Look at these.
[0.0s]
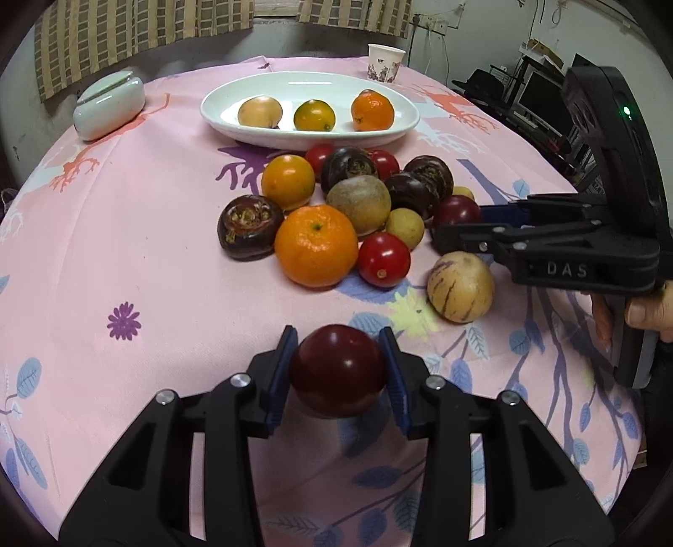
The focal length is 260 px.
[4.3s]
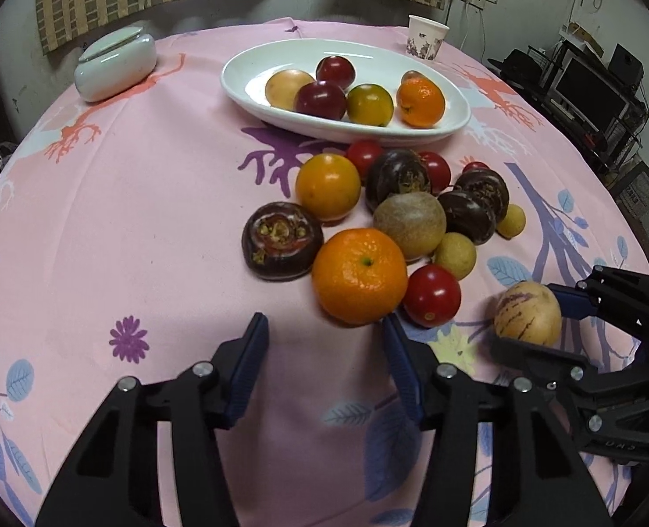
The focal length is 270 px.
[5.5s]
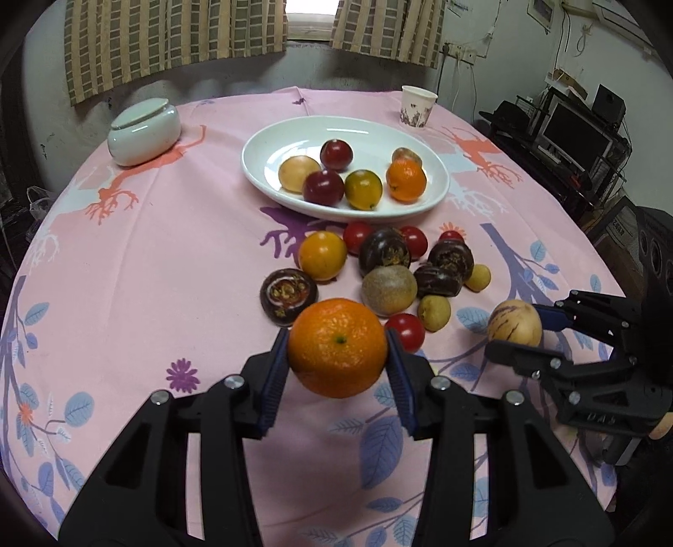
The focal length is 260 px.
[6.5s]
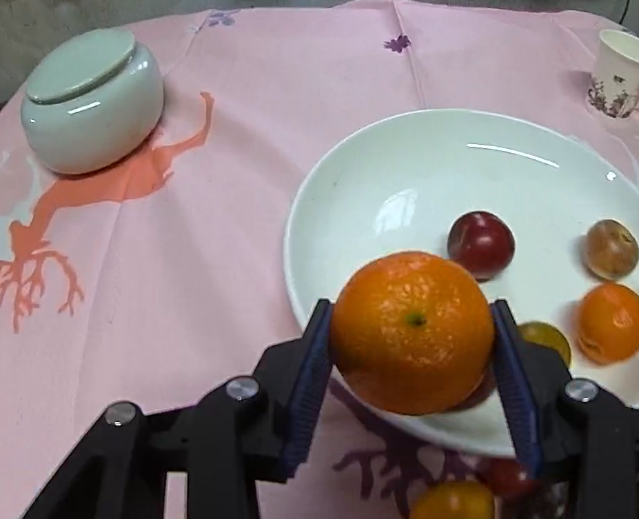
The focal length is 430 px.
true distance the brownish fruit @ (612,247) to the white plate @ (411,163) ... 154 millimetres
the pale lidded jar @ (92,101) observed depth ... 278 millimetres
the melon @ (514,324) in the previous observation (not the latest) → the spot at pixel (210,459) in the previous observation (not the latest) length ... 165 millimetres
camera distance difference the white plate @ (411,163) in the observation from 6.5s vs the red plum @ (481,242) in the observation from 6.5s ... 73 millimetres
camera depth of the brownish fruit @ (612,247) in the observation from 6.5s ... 217 millimetres
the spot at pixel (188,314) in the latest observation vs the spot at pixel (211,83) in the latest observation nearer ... the spot at pixel (188,314) in the latest observation
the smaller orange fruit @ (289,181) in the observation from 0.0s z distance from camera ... 157 millimetres
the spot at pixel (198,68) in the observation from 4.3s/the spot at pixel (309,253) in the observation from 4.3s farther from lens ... the spot at pixel (198,68) in the observation from 4.3s
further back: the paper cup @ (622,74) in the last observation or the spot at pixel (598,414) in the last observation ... the paper cup @ (622,74) in the last observation
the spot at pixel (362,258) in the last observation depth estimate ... 261 millimetres
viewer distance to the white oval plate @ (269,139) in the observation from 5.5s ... 316 millimetres
